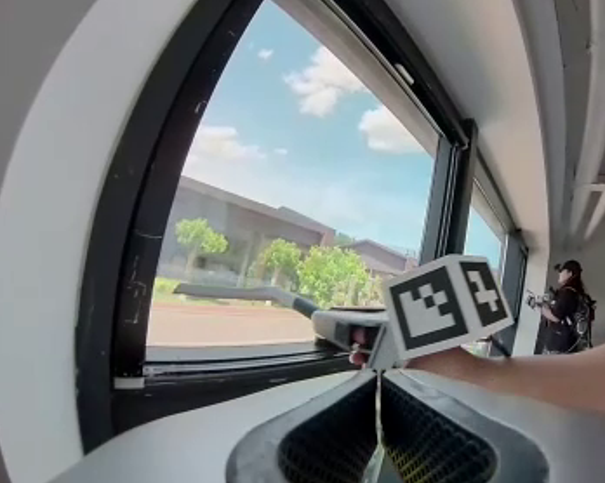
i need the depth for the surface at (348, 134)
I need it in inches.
24.6
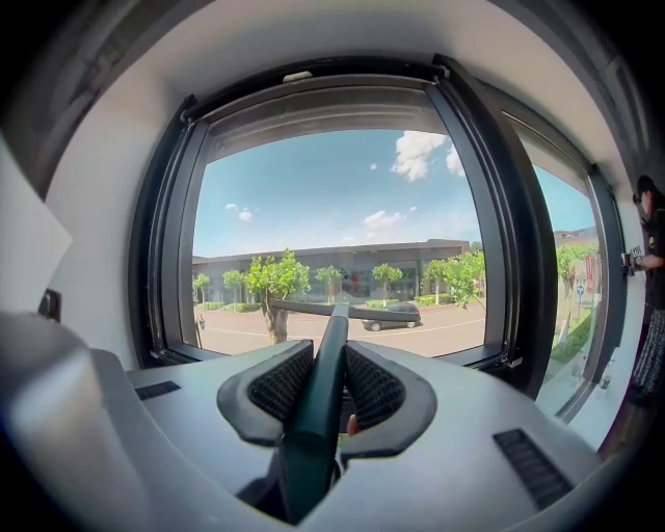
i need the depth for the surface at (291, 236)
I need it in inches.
13.6
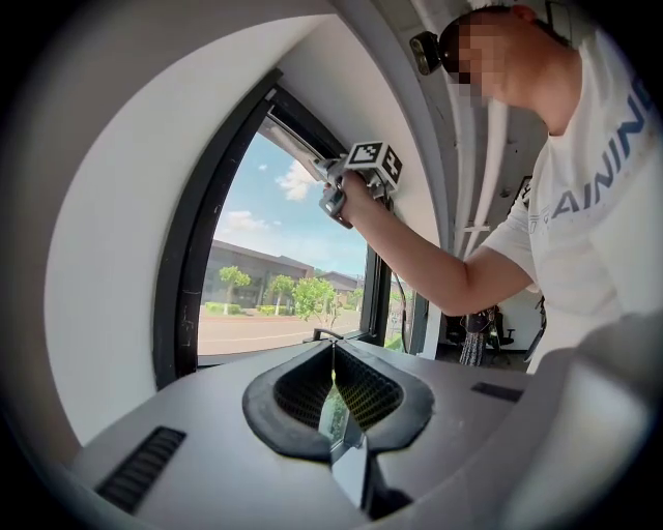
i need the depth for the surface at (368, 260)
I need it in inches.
36.2
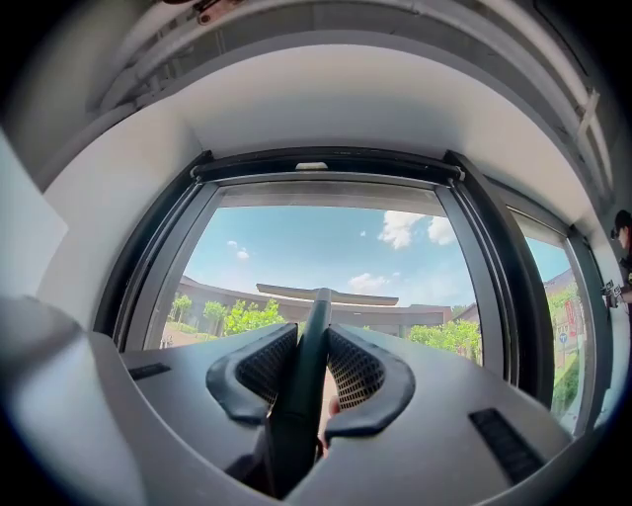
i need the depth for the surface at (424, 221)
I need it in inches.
13.9
